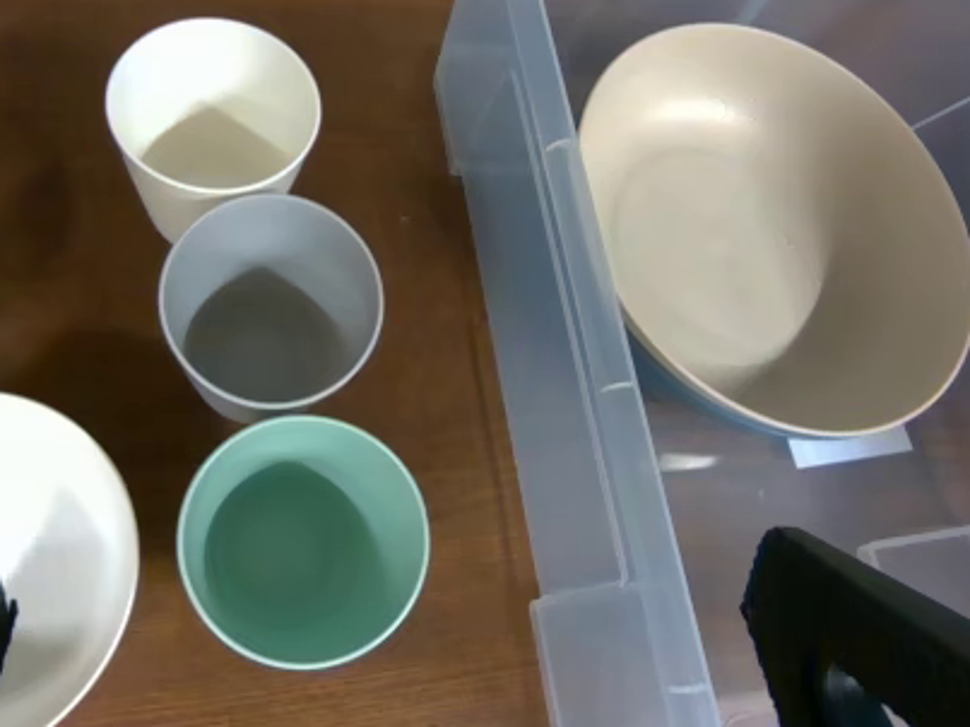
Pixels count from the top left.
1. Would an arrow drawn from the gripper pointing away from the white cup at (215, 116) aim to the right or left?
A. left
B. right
B
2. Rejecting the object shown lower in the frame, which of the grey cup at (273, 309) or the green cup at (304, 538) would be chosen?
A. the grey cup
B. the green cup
A
